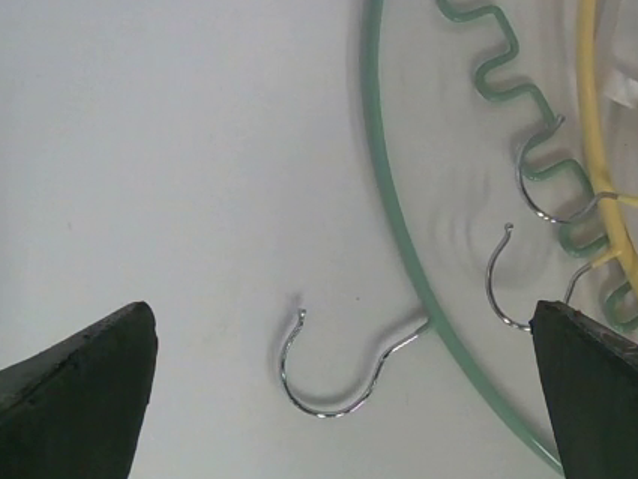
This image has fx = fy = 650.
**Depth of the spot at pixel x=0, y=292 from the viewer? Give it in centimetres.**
30cm

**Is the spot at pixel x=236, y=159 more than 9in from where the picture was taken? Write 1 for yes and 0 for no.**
1

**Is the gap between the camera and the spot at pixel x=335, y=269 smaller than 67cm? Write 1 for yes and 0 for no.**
1

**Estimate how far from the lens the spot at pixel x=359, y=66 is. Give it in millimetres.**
340mm

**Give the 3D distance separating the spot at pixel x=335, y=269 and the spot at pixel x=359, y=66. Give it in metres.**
0.11m

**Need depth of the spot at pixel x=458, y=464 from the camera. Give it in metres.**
0.32m

